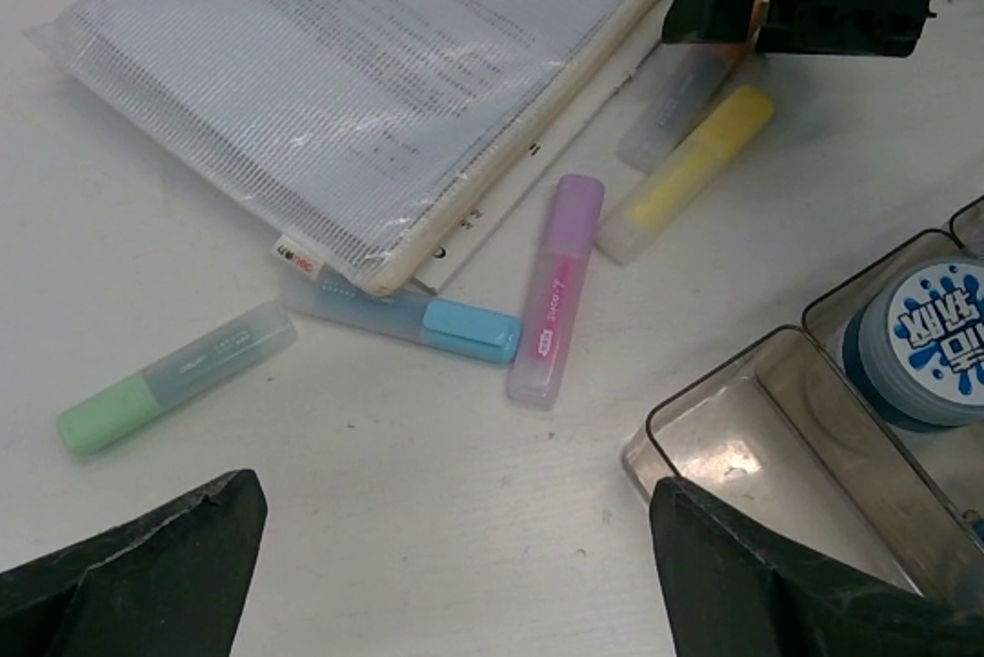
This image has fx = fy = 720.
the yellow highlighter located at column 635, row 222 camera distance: 0.36 m
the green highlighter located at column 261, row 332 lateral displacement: left 0.10 m
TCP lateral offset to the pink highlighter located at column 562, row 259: right 0.04 m
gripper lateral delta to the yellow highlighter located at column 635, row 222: right 0.08 m
